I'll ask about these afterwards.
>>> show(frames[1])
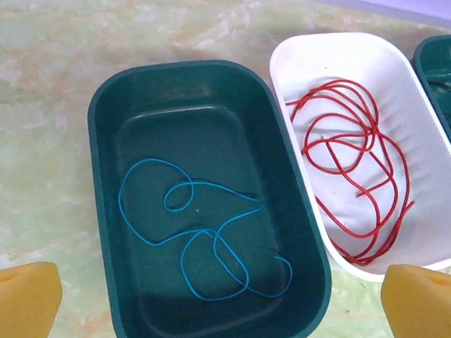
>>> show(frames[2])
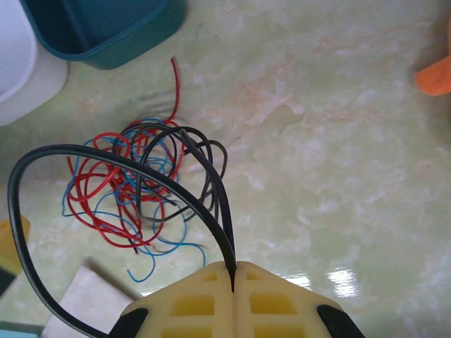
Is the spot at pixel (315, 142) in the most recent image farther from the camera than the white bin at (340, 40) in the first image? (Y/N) N
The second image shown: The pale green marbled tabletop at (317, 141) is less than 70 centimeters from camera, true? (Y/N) Y
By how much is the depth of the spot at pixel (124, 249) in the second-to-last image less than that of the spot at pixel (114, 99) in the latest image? 5.7 centimeters
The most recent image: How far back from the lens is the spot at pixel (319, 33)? 29.8 centimeters
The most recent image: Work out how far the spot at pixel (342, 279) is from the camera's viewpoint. 29.3 centimeters
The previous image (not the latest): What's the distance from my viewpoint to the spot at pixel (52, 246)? 28.0 centimeters
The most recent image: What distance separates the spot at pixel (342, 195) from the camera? 29.4 centimeters
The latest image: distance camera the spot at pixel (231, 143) 31.3 centimeters
